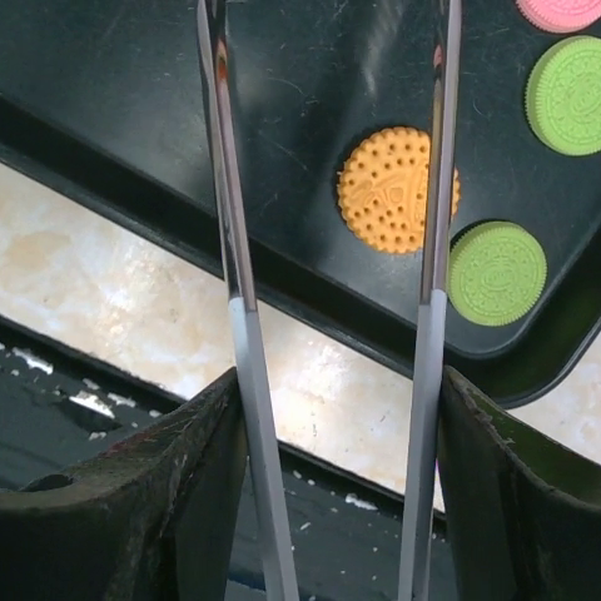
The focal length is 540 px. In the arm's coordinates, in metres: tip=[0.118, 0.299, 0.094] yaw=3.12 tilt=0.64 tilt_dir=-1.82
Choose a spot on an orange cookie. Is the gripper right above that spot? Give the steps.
Orange cookie: pixel (382, 187)
Going straight down, the gripper lands at: (320, 319)
Offset right in the image ≈ 0.025 m
Offset up in the image ≈ 0.049 m
Image right, in the arm's axes = (cos(yaw), sin(yaw)) = (cos(3.12), sin(3.12)) = (-1.000, 0.022)
Image up, in the arm's axes = (-sin(yaw), cos(yaw)) = (-0.022, -1.000)
Move = offset right * image right + offset up * image up = 0.025 * (-1.000, 0.022) + 0.049 * (-0.022, -1.000) = (-0.026, -0.048) m
New position = tip + move = (0.118, 0.299) + (-0.026, -0.048) = (0.092, 0.251) m
Length of the move = sqrt((-0.026)^2 + (-0.048)^2) = 0.055 m
Lined up (within 0.02 m)? 0.055 >= 0.02, so no
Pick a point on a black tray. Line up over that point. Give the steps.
Black tray: pixel (58, 80)
Going straight down, the gripper lands at: (320, 319)
Offset right in the image ≈ -0.090 m
Offset up in the image ≈ 0.085 m
Image right, in the arm's axes = (cos(yaw), sin(yaw)) = (cos(3.12), sin(3.12)) = (-1.000, 0.022)
Image up, in the arm's axes = (-sin(yaw), cos(yaw)) = (-0.022, -1.000)
Move = offset right * image right + offset up * image up = -0.090 * (-1.000, 0.022) + 0.085 * (-0.022, -1.000) = (0.088, -0.087) m
New position = tip + move = (0.118, 0.299) + (0.088, -0.087) = (0.206, 0.212) m
Length of the move = sqrt(0.088^2 + (-0.087)^2) = 0.124 m
Lined up before moving (within 0.02 m)? 0.124 >= 0.02, so no
